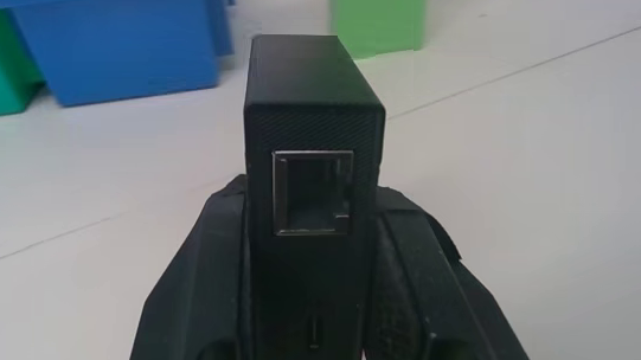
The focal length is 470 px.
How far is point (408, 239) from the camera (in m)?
0.069
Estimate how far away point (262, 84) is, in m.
0.074
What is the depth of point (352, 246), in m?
0.071
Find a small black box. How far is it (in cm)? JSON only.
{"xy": [313, 114], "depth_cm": 6.7}
